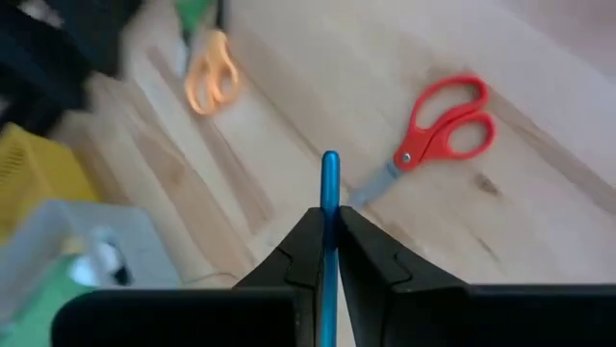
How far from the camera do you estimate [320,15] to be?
0.27 meters

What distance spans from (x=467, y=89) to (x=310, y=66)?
12.3 cm

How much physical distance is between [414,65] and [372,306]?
20.6 centimetres

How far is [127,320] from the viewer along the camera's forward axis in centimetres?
3.4

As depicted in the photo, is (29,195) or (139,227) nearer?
(139,227)

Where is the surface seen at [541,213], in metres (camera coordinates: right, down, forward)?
(0.150, 0.025, 0.197)

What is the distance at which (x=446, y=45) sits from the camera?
0.23m

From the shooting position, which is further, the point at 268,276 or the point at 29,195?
the point at 29,195

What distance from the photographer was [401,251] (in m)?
0.07

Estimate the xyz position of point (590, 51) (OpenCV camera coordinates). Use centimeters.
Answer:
(17.7, -7.6, 19.3)

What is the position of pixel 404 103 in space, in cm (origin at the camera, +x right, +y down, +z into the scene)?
(7.4, -5.2, 23.4)

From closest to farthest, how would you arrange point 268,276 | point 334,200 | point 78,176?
point 268,276 < point 334,200 < point 78,176

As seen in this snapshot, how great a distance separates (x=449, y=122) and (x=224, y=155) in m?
0.19

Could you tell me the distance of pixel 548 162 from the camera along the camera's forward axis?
198mm

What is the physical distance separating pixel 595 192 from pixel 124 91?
427 millimetres

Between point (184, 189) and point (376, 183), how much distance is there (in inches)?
7.39

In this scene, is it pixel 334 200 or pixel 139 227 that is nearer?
pixel 334 200

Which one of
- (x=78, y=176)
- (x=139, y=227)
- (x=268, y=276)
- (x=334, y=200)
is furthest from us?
(x=78, y=176)

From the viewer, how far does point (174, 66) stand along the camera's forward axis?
0.33 m

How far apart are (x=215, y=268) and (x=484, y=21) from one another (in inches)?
11.53

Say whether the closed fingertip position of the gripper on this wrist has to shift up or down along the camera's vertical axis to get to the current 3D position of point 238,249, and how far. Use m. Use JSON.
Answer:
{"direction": "down", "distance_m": 0.049}

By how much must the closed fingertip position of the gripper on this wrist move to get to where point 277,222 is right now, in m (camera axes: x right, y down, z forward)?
(-0.034, 0.023, 0.159)

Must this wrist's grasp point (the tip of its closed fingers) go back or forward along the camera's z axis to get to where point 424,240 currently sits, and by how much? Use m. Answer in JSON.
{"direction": "forward", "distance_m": 0.113}

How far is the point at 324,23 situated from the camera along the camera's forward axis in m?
0.26

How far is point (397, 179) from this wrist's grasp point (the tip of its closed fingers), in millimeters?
137

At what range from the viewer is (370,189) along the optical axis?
238 mm

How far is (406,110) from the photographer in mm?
233
